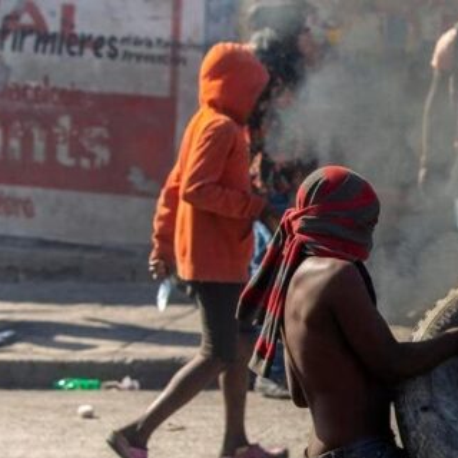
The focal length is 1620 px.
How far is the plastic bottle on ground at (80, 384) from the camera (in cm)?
955.5
